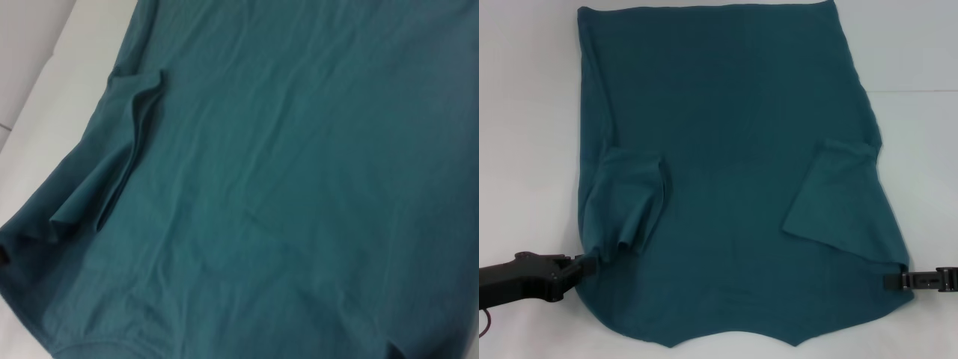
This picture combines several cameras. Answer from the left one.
- Which has more distance from the camera: the shirt at (x=299, y=164) or the surface at (x=158, y=149)?
= surface at (x=158, y=149)
- depth of the surface at (x=251, y=287)
Use millimetres.
= 291
- The surface at (x=100, y=295) vs the surface at (x=445, y=204): is the first one nearer the camera?
= No.
- Estimate the camera's range to the surface at (x=402, y=281). Use millimetres.
= 228
- If I'm looking through this camera, how far away is the surface at (x=247, y=268)? Use millimetres.
= 301
- Depth reading at the surface at (x=371, y=300)? Use millimetres.
= 236
- Distance between the shirt at (x=299, y=164) and the surface at (x=247, y=268) please
Use millimetres.
= 78
